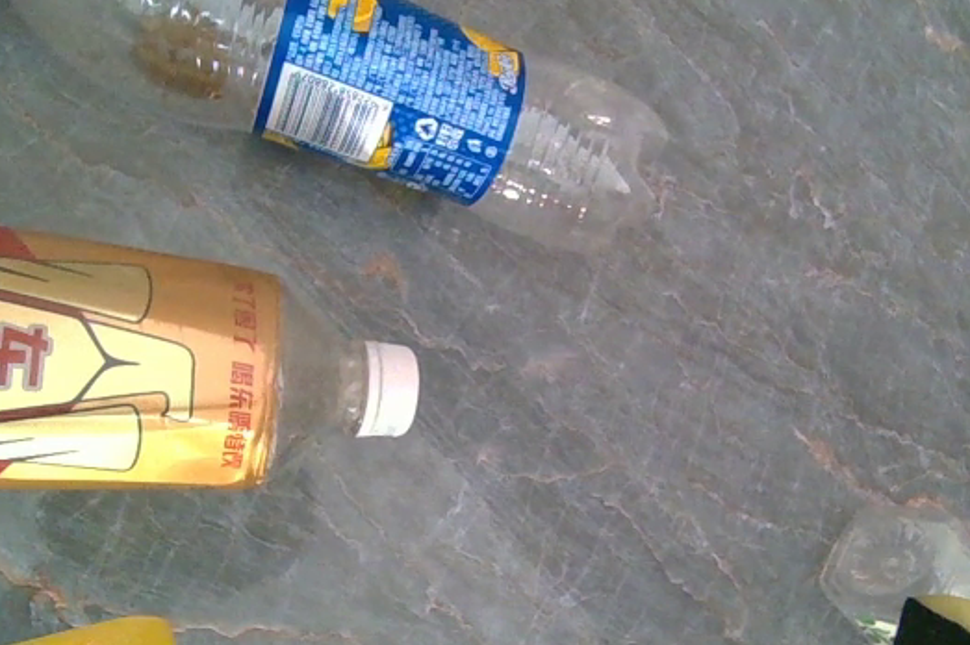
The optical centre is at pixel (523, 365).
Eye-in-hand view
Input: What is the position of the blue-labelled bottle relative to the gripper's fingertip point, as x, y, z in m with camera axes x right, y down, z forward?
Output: (-0.093, -0.133, 0.112)
